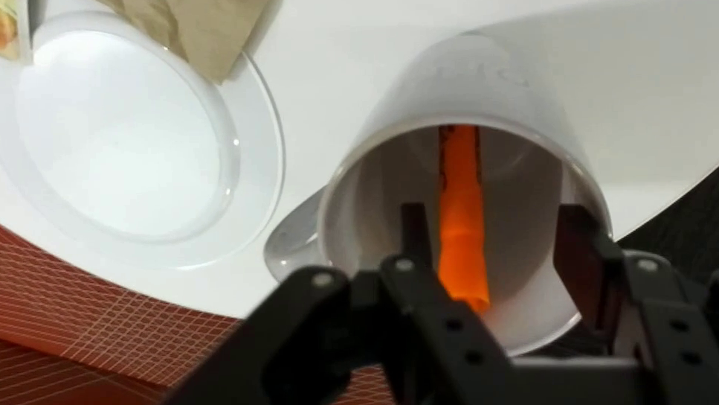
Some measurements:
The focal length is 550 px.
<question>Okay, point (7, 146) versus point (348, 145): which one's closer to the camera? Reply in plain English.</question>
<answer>Looks like point (348, 145).</answer>
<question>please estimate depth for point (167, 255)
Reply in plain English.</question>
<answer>Maybe 35.4 cm.</answer>
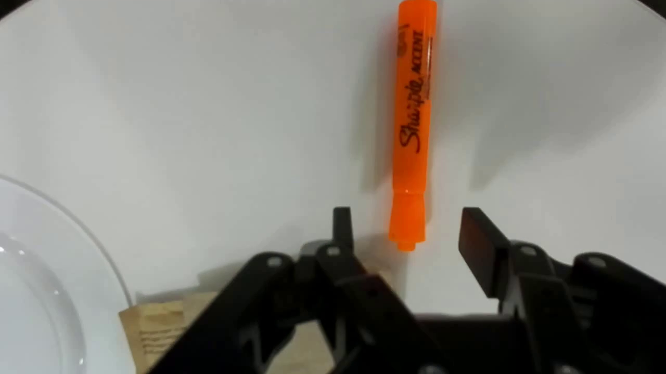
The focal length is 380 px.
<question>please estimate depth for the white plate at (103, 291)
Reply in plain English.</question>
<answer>Maybe 19.6 cm.</answer>
